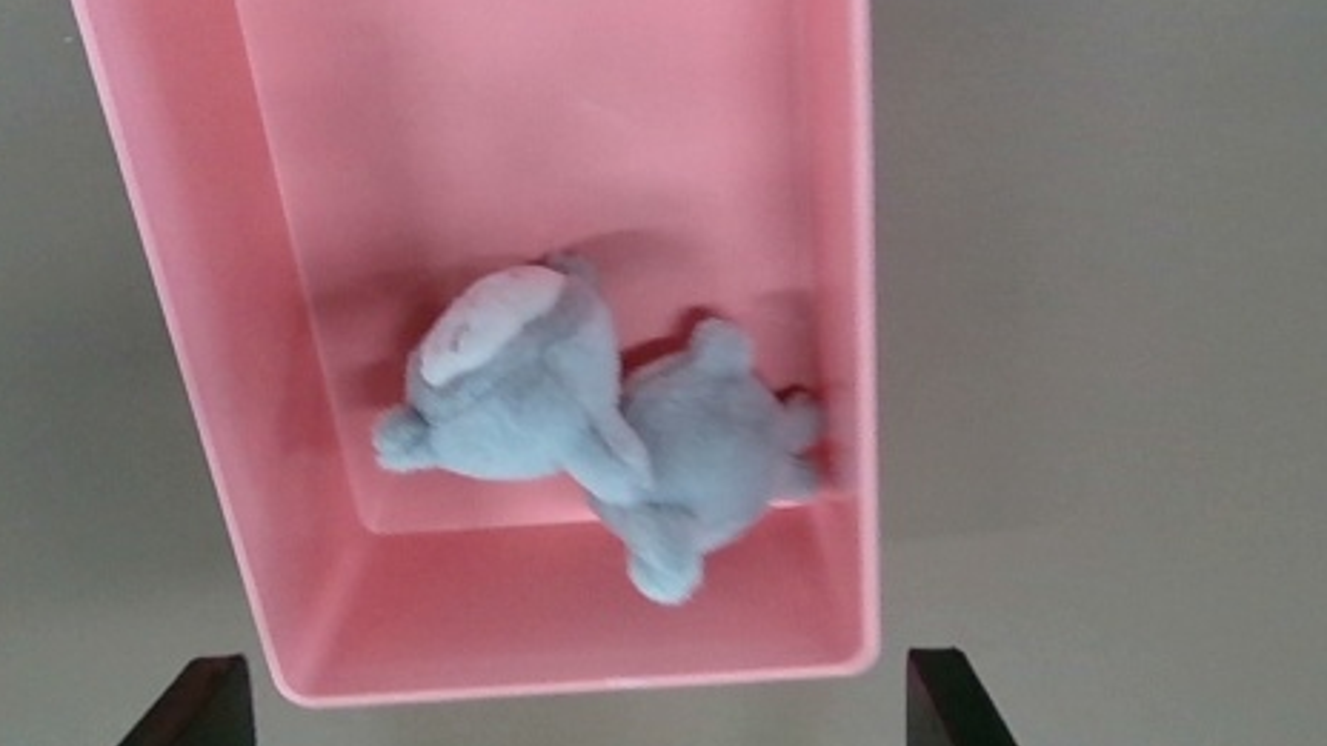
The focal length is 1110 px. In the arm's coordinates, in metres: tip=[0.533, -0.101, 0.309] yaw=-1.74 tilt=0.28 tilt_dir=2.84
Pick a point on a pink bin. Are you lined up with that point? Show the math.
Pink bin: at (401, 70)
Spot straight below the gripper: (645, 119)
Offset right in the picture ≈ -0.098 m
Offset up in the picture ≈ 0.022 m
Picture right, in the arm's axes = (cos(yaw), sin(yaw)) = (cos(-1.74), sin(-1.74)) = (-0.168, -0.986)
Picture up, in the arm's axes = (-sin(yaw), cos(yaw)) = (0.986, -0.168)
Move = offset right × picture right + offset up × picture up = -0.098 × (-0.168, -0.986) + 0.022 × (0.986, -0.168) = (0.038, 0.093) m
New position = tip + move = (0.533, -0.101) + (0.038, 0.093) = (0.571, -0.008) m
Length of the move = √(0.038² + 0.093²) = 0.100 m
Lined up (within 0.02 m)? 0.100 ≥ 0.02, so no
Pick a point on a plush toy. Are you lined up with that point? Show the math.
Plush toy: at (516, 375)
Spot straight below the gripper: (645, 119)
Offset right in the picture ≈ -0.046 m
Offset up in the picture ≈ -0.075 m
Picture right, in the arm's axes = (cos(yaw), sin(yaw)) = (cos(-1.74), sin(-1.74)) = (-0.168, -0.986)
Picture up, in the arm's axes = (-sin(yaw), cos(yaw)) = (0.986, -0.168)
Move = offset right × picture right + offset up × picture up = -0.046 × (-0.168, -0.986) + (-0.075) × (0.986, -0.168) = (-0.066, 0.058) m
New position = tip + move = (0.533, -0.101) + (-0.066, 0.058) = (0.467, -0.043) m
Length of the move = √((-0.066)² + 0.058²) = 0.088 m
Lined up (within 0.02 m)? 0.088 ≥ 0.02, so no
